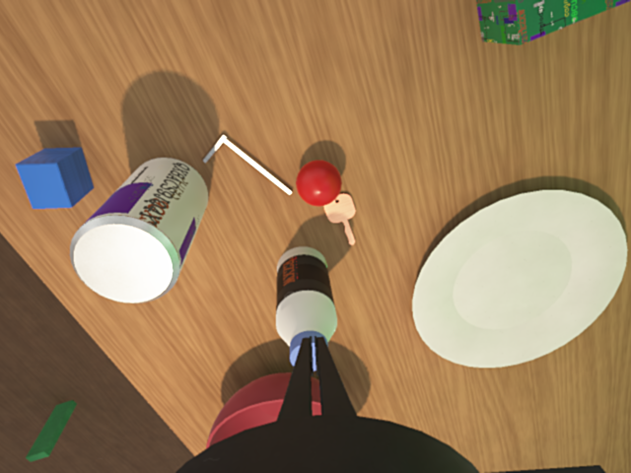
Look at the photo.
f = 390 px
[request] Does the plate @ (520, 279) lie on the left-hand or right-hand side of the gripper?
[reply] Right
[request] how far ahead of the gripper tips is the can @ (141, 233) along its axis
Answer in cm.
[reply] Around 9.4cm
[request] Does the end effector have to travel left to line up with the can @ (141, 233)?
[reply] Yes
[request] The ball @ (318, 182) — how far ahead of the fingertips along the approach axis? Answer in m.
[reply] Around 0.182m
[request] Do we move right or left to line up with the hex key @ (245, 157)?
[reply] Left
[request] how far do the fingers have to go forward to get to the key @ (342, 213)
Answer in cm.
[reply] Around 22.5cm
